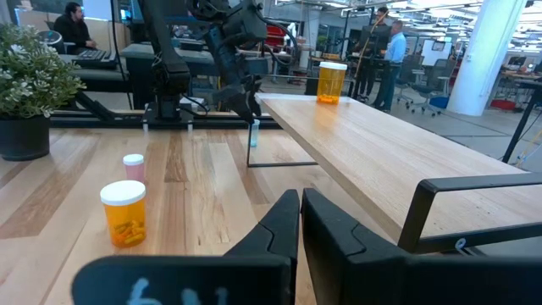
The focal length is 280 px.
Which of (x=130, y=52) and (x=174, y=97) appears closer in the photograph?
(x=174, y=97)

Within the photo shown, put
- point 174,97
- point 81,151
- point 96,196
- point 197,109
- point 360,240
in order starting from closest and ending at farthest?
point 360,240 → point 96,196 → point 81,151 → point 174,97 → point 197,109

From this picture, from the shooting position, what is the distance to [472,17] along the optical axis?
12.507 ft

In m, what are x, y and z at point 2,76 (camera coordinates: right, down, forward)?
(-0.395, -0.114, 0.397)

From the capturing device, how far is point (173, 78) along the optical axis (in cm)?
65.2

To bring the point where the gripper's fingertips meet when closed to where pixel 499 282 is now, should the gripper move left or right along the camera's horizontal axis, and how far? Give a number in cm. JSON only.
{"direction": "right", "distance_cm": 1.8}

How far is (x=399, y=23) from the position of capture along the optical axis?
12.323ft

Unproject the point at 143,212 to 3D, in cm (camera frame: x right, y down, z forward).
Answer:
(-15.1, 6.7, 31.9)

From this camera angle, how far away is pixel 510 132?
3.599 meters

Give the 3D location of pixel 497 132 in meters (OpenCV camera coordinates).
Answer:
(2.929, -0.288, 3.539)

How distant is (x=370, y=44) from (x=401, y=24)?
0.486 metres

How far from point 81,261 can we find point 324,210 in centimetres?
32.0

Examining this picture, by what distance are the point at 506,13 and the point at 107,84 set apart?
4567 millimetres

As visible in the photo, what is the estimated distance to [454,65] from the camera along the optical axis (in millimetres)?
3963

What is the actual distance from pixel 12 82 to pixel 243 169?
381 millimetres

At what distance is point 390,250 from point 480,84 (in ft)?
15.651

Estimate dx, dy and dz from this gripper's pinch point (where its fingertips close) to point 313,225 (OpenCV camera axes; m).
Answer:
(0.002, 0.003, -0.026)

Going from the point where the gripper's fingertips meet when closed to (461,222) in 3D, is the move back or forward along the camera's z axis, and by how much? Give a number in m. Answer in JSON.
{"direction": "forward", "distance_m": 0.056}

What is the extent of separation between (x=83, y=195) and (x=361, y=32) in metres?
4.245

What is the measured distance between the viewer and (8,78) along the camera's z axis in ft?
1.316

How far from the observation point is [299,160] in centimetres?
60.6

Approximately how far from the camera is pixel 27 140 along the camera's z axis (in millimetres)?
467

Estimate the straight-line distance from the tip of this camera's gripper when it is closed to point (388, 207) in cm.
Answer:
9.3

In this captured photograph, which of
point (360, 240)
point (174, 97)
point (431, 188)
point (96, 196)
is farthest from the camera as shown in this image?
point (174, 97)

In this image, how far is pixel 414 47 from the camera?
4.084 meters

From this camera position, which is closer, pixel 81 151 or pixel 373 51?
pixel 81 151
